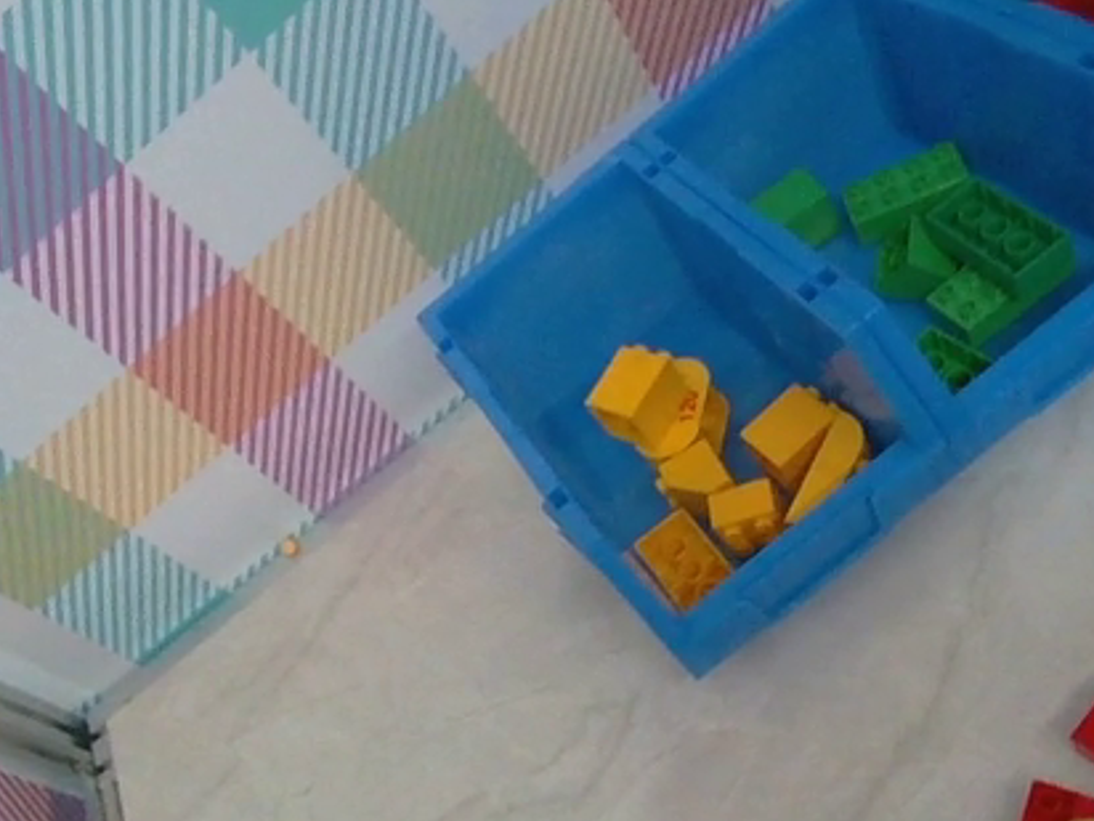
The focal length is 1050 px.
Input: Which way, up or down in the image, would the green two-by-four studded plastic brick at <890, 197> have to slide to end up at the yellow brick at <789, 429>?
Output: Down
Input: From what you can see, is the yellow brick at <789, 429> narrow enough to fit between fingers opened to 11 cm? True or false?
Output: True
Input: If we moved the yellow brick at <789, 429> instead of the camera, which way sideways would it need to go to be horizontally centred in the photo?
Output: Left
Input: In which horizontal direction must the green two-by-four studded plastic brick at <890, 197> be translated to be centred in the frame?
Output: Left
